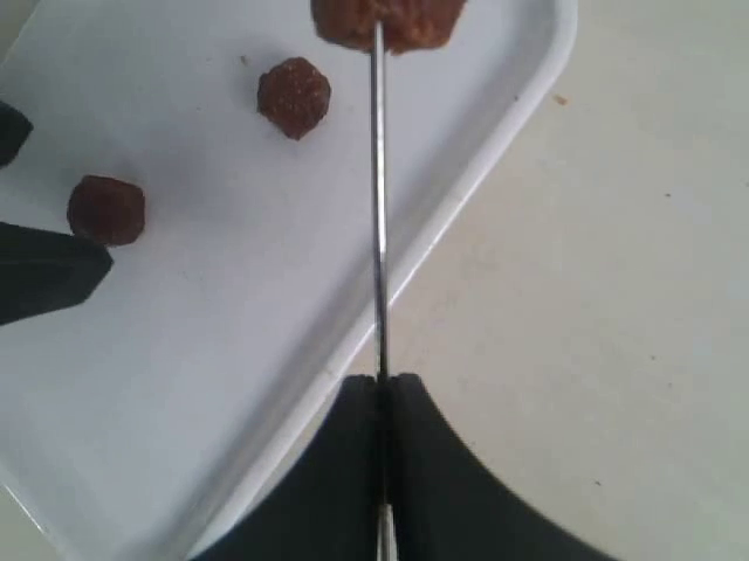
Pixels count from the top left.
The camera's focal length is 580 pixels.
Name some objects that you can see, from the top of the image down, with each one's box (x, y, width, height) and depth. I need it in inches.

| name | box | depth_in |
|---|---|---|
| white tray | [0, 0, 576, 561] | 8.3 |
| brown meatball | [257, 57, 74, 83] | 7.3 |
| brown meatball | [67, 175, 78, 70] | 8.0 |

